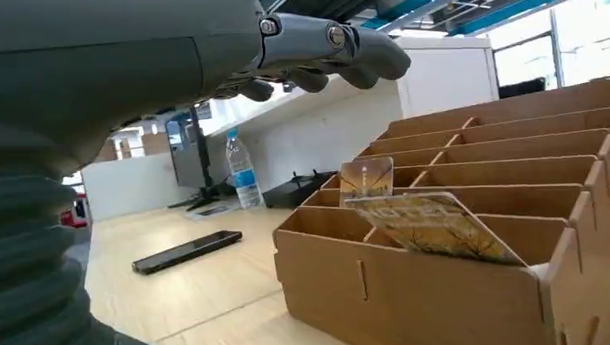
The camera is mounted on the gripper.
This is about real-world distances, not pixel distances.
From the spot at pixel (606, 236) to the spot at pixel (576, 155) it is 5.4 centimeters.
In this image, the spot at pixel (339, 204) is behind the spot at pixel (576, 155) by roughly 11.3 centimeters.
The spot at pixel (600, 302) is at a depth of 15.3 centimeters.
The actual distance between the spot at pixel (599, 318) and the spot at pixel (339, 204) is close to 18.9 centimeters.
